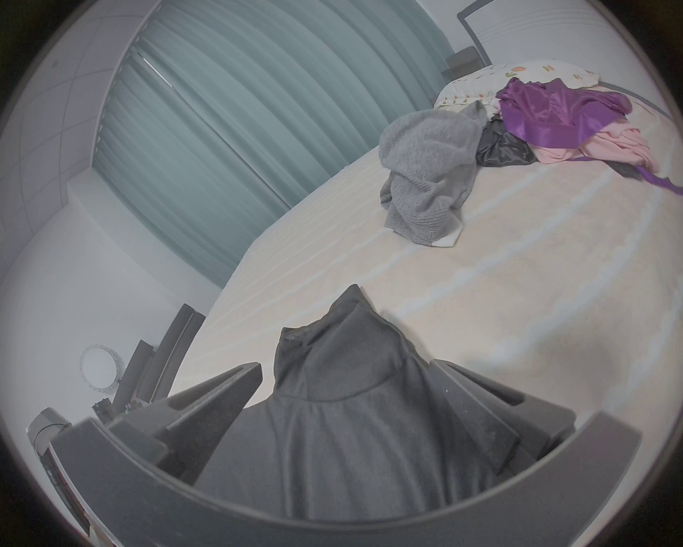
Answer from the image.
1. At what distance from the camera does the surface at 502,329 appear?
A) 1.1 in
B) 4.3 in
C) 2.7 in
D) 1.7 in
B)
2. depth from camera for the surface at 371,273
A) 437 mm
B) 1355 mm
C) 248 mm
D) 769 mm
C)
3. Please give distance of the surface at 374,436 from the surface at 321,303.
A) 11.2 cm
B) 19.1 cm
B)
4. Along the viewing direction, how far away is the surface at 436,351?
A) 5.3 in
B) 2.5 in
A)
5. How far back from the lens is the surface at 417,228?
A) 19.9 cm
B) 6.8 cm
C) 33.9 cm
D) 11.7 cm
A)
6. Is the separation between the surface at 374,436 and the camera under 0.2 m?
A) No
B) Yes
B)
